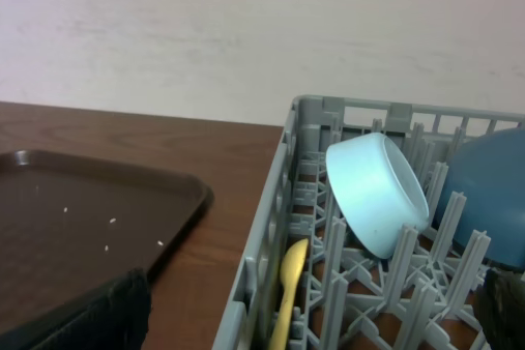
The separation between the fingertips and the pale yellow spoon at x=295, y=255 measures 20.2 cm.
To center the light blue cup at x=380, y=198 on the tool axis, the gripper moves 5.4 cm to the right and 5.3 cm down.
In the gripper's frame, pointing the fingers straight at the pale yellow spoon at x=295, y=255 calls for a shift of 1.3 cm to the left and 11.5 cm down.
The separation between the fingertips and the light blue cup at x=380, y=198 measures 17.5 cm.
